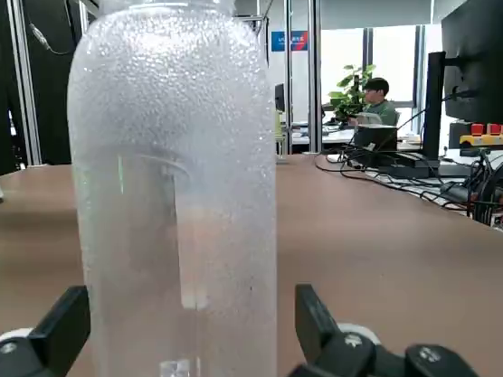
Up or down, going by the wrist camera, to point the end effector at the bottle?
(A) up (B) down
A
